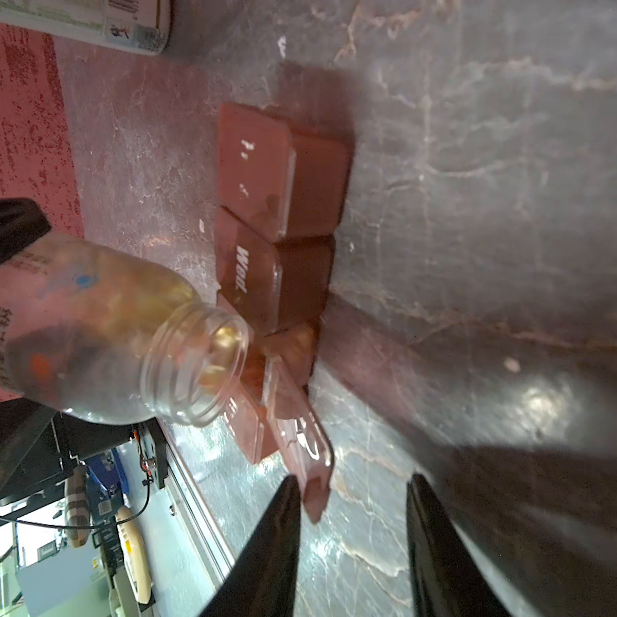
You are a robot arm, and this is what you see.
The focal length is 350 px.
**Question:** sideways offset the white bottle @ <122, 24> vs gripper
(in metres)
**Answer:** 0.102 m left

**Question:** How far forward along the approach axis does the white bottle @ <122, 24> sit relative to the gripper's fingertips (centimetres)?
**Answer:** 13.7 cm

